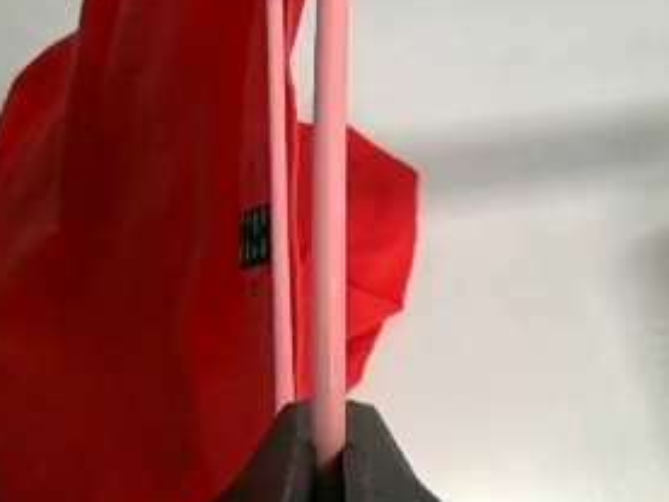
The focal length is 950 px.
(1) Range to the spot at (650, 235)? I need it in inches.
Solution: around 25.8 in
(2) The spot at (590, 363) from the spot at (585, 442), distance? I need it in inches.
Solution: around 2.1 in
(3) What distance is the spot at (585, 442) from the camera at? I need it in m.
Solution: around 0.592 m
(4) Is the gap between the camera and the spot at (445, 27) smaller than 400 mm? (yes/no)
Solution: no
